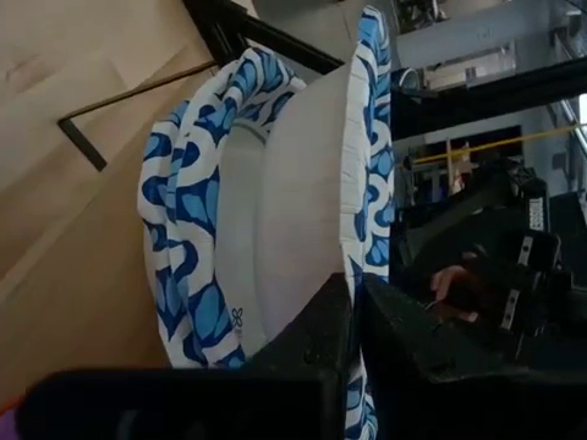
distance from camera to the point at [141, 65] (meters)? roughly 0.415 meters
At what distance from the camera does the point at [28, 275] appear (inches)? roughly 5.7 inches
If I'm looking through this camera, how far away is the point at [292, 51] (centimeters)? roughly 50.0 centimeters
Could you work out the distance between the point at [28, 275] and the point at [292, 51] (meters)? roughly 0.433 meters
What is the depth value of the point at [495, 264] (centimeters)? roughly 45.3 centimeters
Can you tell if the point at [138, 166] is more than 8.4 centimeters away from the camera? yep
